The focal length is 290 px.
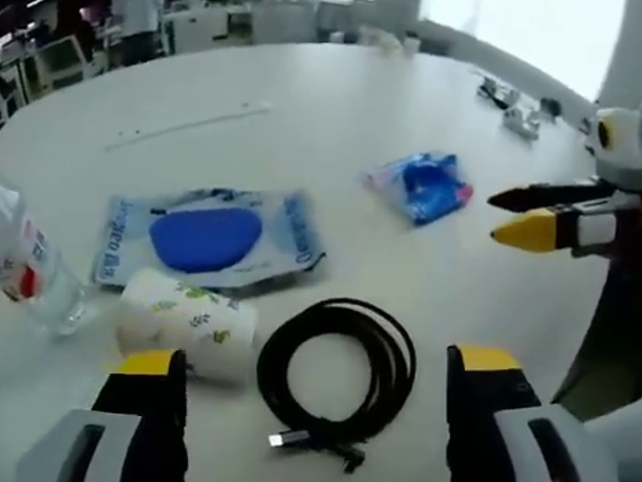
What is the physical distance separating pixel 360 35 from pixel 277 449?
2199 mm

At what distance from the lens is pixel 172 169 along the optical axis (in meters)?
0.333

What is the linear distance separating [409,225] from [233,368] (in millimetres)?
240

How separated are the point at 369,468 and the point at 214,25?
3332mm

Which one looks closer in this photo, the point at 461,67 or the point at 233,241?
the point at 233,241

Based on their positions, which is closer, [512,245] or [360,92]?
[512,245]

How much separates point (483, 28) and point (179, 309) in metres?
2.682

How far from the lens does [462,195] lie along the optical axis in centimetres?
35.9

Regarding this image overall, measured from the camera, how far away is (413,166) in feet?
1.093

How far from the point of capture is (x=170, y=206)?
27.7cm

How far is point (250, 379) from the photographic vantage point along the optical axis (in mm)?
189

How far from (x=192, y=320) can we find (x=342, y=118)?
435 millimetres

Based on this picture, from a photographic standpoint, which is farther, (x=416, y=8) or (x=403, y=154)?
(x=416, y=8)

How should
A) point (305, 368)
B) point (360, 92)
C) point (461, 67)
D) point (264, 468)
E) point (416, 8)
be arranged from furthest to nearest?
1. point (416, 8)
2. point (461, 67)
3. point (360, 92)
4. point (305, 368)
5. point (264, 468)

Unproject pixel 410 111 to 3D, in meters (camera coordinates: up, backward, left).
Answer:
(0.273, -0.559, -0.195)

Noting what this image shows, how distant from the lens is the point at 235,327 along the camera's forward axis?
0.526 feet

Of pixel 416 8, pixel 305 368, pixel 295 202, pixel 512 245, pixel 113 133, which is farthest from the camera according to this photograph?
pixel 416 8

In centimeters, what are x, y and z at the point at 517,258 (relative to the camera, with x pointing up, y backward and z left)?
(-2.5, -30.8, -25.0)

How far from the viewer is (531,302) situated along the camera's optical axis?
26.4cm

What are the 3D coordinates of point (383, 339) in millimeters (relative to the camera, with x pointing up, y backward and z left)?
(-76, -213, -49)

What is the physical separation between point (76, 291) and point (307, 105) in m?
0.481

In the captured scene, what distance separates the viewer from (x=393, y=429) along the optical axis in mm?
175

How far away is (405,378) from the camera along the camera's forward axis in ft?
0.624
